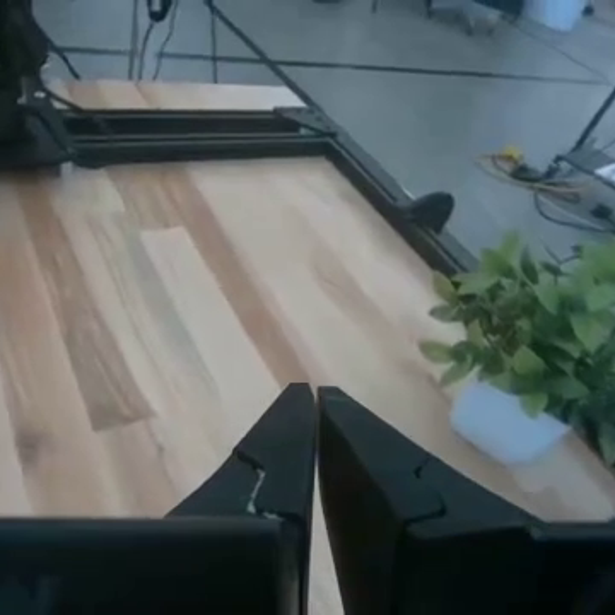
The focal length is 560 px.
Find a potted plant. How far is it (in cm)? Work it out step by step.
Position in the image: (564, 356)
Edges: (508, 237), (579, 431)
Size in pixels = √((579 - 508)² + (431 - 237)²) = 207 px
True size ≈ 12.5 cm
Distance from the camera = focal length × true size / size in pixels = 560 × 12.5 / 207 = 33.8 cm
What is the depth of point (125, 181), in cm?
53.1
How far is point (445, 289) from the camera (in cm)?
37.0
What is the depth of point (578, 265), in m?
0.305
